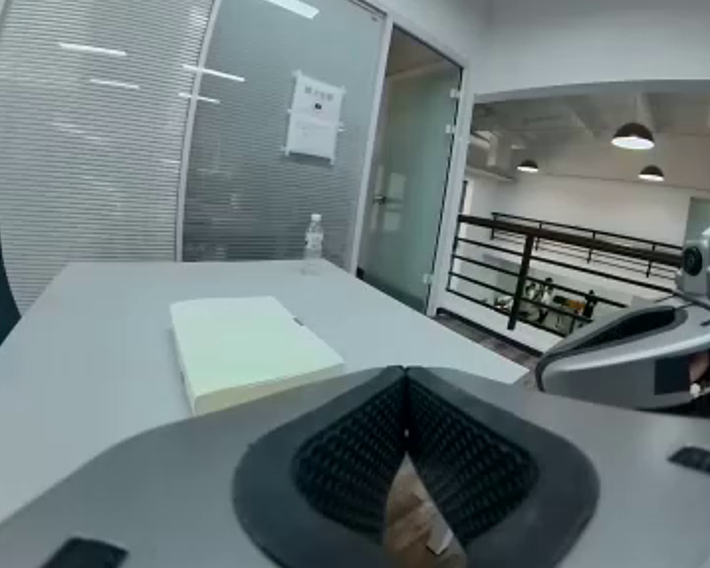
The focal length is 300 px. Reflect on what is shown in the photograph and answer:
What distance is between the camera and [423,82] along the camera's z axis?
7.087 ft

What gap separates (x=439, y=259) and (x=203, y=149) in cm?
196.9

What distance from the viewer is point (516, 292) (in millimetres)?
2205

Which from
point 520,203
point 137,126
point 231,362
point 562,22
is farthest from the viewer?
point 520,203

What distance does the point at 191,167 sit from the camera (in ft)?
4.47

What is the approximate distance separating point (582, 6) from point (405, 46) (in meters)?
1.52

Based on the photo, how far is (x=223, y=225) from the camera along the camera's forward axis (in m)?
1.55

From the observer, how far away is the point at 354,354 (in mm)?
635

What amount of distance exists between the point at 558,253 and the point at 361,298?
2.69 metres

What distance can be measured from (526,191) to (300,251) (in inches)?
143.72

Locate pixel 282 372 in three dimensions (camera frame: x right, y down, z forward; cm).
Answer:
(-10.9, 13.4, 45.9)

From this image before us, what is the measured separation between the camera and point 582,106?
91.25 inches

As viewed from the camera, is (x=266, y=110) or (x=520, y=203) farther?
(x=520, y=203)

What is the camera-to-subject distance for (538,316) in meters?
2.49

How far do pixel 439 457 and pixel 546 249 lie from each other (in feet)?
10.66

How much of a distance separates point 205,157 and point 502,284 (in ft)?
8.90

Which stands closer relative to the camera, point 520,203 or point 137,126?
point 137,126

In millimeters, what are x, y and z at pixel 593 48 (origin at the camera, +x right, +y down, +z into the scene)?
(1725, -1676, 1316)

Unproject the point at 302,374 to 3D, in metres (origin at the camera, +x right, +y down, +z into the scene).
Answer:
(-0.081, 0.138, 0.465)

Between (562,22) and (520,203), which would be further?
(520,203)

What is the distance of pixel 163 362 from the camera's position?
51.3 cm

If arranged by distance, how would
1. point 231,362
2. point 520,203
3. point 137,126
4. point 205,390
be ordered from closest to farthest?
point 205,390
point 231,362
point 137,126
point 520,203

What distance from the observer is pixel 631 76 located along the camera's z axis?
117.4 cm
